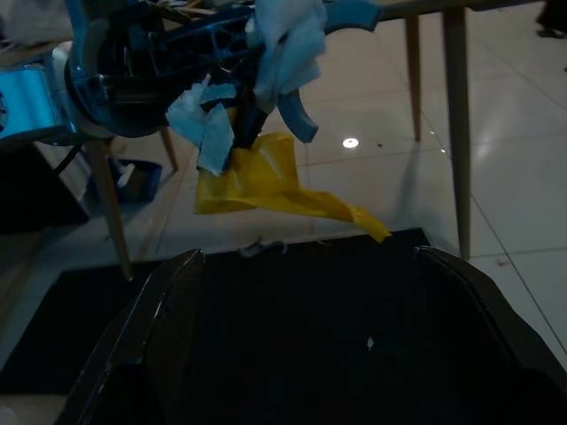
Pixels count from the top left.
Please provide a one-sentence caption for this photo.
A robotic arm with crumpled material attached is seen above a tiled floor in a dimly lit room.
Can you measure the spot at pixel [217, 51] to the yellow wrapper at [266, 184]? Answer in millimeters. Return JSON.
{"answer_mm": 59}
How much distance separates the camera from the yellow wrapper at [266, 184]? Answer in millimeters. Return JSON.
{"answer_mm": 162}
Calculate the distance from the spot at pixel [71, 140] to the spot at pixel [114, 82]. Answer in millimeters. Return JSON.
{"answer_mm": 100}
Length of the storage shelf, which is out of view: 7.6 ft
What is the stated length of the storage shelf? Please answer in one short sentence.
The stated length of the storage shelf is 7.6 ft.
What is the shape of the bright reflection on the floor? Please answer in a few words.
Roughly oval.
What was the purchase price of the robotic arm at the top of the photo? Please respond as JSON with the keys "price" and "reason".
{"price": null, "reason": "The price cannot be determined from the photo."}
